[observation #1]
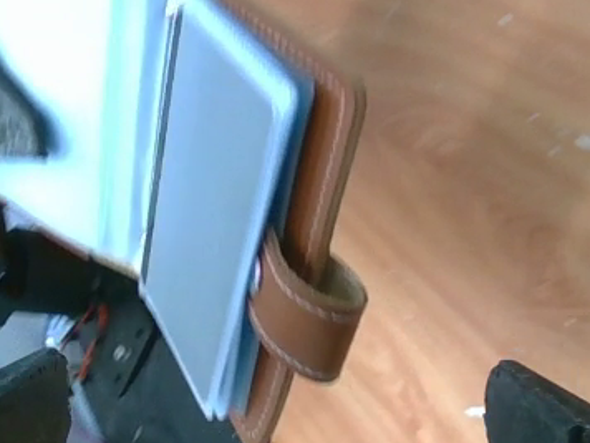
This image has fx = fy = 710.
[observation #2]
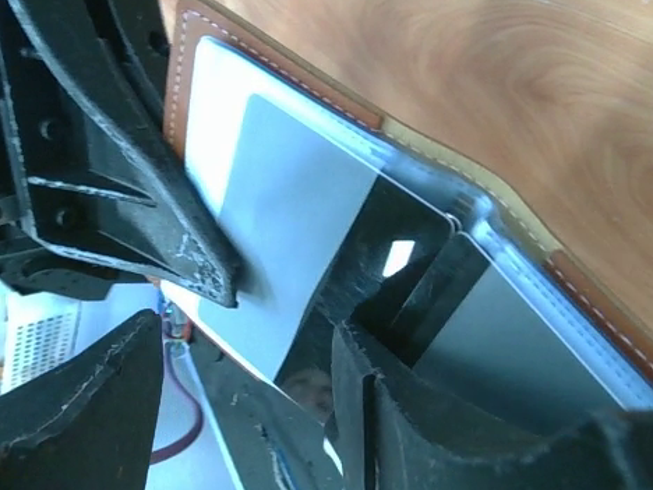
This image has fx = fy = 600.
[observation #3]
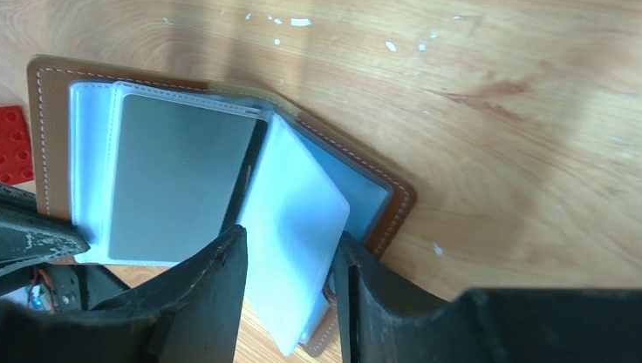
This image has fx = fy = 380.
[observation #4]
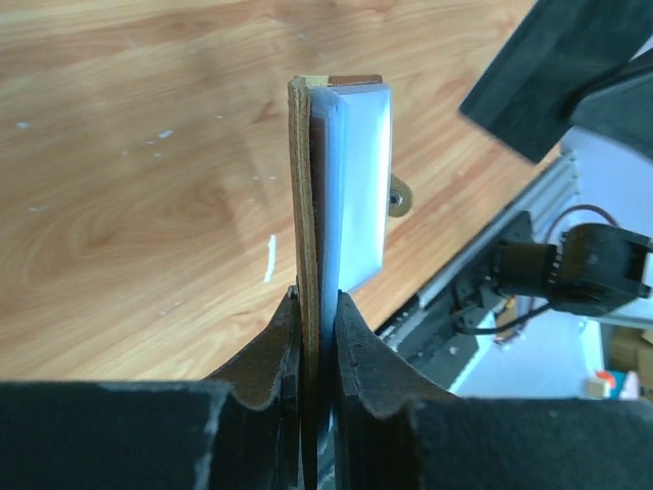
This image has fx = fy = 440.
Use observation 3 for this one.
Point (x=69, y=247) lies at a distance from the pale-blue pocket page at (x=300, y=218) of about 0.10 m.
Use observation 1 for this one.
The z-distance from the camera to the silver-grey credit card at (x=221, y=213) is 0.16 m.
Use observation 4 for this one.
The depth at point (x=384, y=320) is 0.40 m.
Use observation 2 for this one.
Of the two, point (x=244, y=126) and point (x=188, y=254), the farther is point (x=188, y=254).
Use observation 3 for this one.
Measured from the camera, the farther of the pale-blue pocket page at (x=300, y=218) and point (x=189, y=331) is the pale-blue pocket page at (x=300, y=218).
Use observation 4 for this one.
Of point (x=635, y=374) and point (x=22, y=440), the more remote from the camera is point (x=635, y=374).
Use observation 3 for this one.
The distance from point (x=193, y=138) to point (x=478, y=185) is 0.10 m.
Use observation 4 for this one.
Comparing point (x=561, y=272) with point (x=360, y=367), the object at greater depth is point (x=561, y=272).
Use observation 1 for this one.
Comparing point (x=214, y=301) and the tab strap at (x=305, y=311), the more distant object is point (x=214, y=301).
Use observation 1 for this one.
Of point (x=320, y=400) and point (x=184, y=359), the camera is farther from point (x=320, y=400).
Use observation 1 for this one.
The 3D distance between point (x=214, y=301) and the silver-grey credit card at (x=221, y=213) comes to 0.02 m.
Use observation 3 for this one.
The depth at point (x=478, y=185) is 0.13 m.
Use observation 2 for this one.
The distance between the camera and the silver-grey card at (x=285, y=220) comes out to 0.14 m.
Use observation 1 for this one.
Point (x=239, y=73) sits 0.15 m from the camera.
